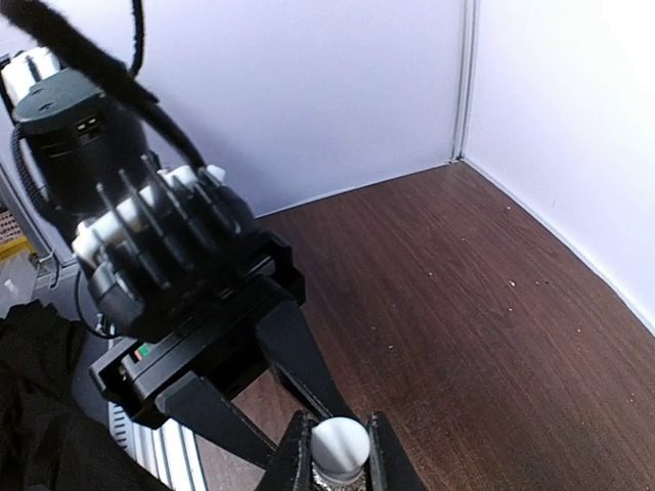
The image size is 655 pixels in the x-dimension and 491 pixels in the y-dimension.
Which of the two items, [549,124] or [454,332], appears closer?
[454,332]

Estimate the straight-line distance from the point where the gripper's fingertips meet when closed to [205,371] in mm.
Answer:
58

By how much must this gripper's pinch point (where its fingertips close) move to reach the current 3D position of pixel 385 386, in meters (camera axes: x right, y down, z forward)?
(0.066, 0.129, 0.325)

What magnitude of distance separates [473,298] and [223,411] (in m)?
0.479

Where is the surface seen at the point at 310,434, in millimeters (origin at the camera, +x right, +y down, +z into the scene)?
(-5, 48, 78)

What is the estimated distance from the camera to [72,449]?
0.284 m

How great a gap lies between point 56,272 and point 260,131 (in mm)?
540

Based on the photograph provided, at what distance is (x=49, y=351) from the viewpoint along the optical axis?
417 mm

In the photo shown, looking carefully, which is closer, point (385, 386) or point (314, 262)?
point (385, 386)

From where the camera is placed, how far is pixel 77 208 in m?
0.127

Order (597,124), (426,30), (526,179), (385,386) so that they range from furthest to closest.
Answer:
(526,179)
(426,30)
(597,124)
(385,386)

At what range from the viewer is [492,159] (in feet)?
2.452

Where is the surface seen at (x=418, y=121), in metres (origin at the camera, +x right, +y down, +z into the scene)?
(0.201, -0.285, 0.765)

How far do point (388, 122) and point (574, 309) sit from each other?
538mm

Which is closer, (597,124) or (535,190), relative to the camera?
(597,124)

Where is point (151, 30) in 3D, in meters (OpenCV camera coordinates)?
(-0.292, -0.345, 0.437)

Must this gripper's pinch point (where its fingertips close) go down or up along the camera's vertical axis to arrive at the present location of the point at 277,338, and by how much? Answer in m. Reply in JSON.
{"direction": "up", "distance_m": 0.020}

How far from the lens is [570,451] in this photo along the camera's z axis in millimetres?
311

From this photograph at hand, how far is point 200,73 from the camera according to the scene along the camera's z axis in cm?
51.8

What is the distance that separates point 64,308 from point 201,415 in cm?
63.5

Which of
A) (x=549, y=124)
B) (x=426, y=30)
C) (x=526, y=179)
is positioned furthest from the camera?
(x=526, y=179)

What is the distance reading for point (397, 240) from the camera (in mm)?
615

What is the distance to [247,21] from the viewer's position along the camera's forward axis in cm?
49.4

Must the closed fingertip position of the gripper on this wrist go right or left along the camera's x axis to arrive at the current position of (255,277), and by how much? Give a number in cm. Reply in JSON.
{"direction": "left", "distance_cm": 3.3}

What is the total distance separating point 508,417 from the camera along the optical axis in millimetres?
363

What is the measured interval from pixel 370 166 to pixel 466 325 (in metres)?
0.442

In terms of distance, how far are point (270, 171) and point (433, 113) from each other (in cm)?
40.7
